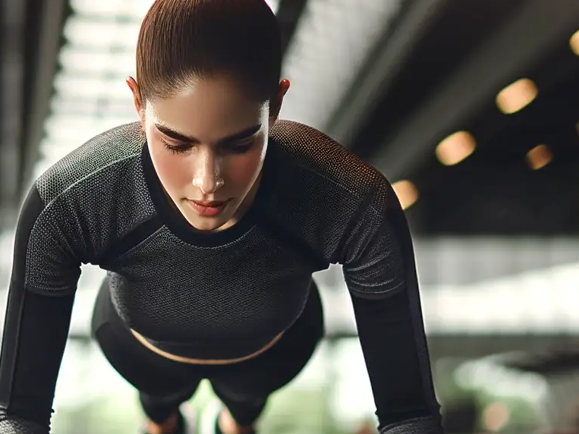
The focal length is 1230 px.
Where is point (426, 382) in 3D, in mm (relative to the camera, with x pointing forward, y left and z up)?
(2278, -251, -305)

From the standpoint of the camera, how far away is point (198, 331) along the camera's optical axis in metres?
2.72

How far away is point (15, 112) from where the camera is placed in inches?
988

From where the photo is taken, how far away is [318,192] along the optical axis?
2326mm

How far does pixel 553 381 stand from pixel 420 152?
10800mm

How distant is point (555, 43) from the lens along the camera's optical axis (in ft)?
57.2

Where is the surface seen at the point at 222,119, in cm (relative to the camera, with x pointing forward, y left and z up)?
(194, 11, 15)

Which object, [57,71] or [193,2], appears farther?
[57,71]

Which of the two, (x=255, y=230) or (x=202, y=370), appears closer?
(x=255, y=230)

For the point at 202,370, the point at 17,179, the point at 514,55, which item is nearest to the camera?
the point at 202,370

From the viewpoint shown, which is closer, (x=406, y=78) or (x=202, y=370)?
(x=202, y=370)

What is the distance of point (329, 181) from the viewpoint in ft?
7.62

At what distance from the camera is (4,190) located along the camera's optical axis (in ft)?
109

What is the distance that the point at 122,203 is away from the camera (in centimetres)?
230

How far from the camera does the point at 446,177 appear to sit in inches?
1085

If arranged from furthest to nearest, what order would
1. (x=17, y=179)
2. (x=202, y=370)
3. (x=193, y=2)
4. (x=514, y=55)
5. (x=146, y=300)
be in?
(x=17, y=179) → (x=514, y=55) → (x=202, y=370) → (x=146, y=300) → (x=193, y=2)

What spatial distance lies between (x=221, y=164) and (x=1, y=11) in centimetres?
1812

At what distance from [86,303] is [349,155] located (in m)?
27.2

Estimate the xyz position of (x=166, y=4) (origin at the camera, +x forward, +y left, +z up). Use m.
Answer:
(2.06, 0.21, 0.35)

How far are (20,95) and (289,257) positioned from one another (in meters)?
22.1

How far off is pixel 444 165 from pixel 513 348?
7.12m

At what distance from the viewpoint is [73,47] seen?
65.0 ft

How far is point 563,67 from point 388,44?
2724 mm
